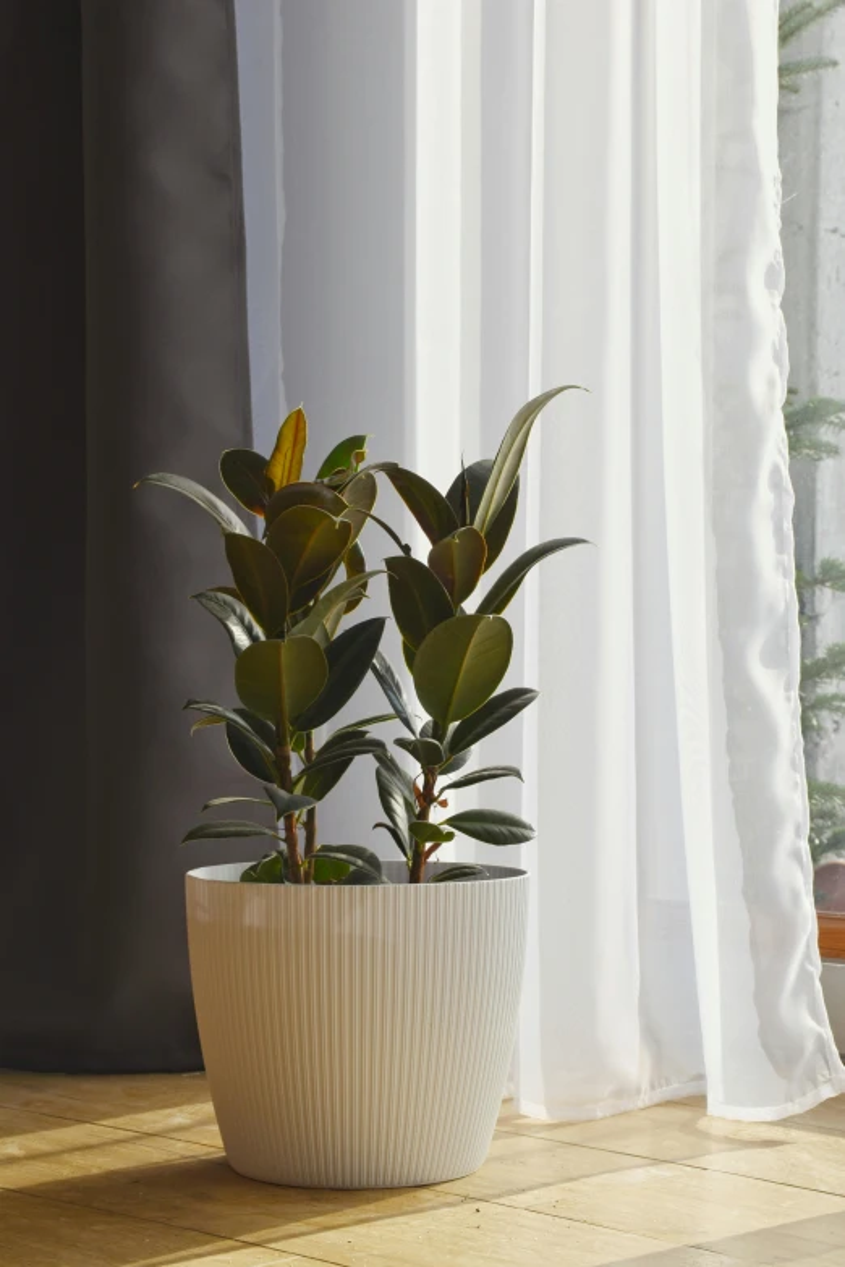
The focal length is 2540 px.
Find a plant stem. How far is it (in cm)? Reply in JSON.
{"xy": [288, 817], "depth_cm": 224.1}
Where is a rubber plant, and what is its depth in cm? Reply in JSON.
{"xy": [457, 654], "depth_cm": 217.1}
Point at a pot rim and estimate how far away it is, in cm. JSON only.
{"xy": [350, 889], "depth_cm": 215.9}
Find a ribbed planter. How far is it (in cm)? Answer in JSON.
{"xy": [356, 1021], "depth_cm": 216.0}
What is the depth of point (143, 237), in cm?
276.1
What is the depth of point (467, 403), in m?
2.68
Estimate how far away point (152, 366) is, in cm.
275.9
